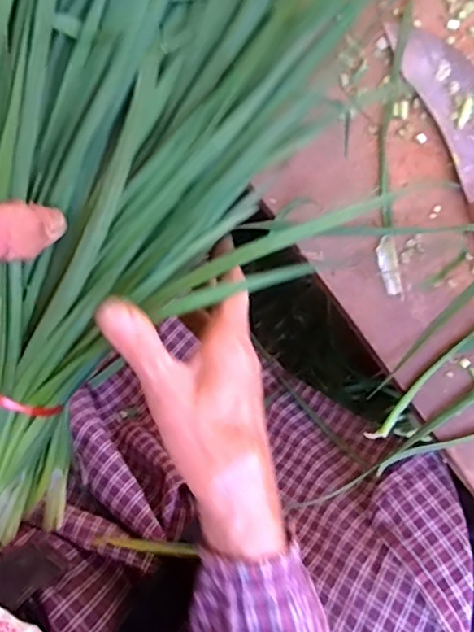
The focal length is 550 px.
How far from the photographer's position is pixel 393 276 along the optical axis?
16.13 inches

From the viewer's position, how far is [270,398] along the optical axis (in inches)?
20.56

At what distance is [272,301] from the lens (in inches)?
30.54

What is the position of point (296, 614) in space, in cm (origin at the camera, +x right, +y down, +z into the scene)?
(2.8, 14.1, 26.2)

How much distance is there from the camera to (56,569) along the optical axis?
0.331 metres

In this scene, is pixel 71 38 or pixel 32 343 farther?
pixel 32 343

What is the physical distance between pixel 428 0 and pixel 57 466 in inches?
18.93

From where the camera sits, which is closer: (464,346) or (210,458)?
(210,458)

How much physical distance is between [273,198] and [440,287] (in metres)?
0.142

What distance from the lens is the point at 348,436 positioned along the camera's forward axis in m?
0.493

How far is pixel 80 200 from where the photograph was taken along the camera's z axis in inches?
11.50

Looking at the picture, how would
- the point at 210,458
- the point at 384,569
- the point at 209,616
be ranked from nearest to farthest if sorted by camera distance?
the point at 210,458, the point at 209,616, the point at 384,569

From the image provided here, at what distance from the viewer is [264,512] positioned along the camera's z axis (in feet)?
0.874

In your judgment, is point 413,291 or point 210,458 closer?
point 210,458

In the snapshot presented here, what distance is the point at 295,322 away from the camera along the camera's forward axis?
766mm

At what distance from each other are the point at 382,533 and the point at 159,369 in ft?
0.746

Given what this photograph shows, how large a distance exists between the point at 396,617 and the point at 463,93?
0.390 meters

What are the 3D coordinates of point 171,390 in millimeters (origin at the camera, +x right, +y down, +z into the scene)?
(-32, 36, 267)

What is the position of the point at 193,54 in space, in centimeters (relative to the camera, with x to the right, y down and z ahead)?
(-2.2, -13.2, 27.8)

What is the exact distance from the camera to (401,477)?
1.334 feet

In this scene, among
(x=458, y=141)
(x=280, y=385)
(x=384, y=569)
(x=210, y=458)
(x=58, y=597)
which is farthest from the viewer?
(x=280, y=385)

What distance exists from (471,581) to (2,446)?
11.80 inches

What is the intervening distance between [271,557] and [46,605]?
0.504 ft
